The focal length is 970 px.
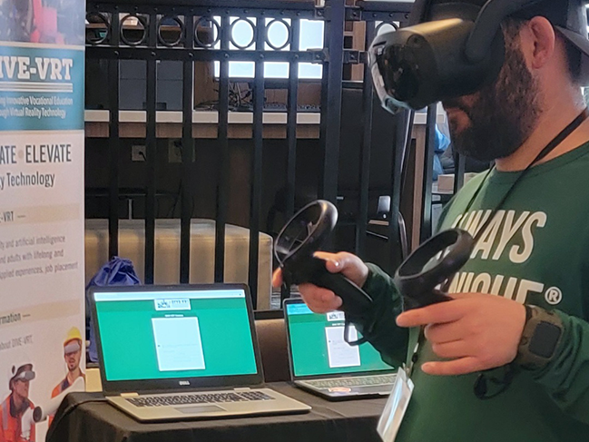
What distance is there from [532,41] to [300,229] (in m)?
0.37

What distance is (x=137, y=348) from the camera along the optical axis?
2.27 meters

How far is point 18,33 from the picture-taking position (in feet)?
7.05

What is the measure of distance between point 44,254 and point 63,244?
0.06m

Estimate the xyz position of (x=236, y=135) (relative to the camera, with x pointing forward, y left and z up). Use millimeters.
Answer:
(3588, 216, 317)

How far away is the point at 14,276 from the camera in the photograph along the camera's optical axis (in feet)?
7.17

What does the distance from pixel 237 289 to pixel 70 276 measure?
0.41m

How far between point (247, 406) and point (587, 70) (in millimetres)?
1213

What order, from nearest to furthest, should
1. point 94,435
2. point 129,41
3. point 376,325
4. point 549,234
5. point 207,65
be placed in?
point 549,234 → point 376,325 → point 94,435 → point 129,41 → point 207,65

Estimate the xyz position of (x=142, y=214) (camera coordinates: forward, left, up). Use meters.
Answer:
(4.79, 0.75, 0.03)

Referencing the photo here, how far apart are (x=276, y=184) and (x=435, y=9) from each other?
10.4ft

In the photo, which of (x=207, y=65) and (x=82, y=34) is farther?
(x=207, y=65)

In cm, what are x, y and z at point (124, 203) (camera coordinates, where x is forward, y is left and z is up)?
(472, 83, 8)

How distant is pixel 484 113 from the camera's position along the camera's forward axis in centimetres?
118

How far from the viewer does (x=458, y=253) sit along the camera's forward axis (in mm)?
949

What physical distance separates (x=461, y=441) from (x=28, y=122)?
1397mm

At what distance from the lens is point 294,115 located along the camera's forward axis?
2.92 meters

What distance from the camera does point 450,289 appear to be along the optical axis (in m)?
1.25

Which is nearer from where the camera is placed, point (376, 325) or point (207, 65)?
point (376, 325)

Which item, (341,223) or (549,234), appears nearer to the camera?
(549,234)

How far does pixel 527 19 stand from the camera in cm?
114

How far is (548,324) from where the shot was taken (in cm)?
97

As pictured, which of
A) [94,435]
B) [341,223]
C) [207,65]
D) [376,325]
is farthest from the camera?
[207,65]
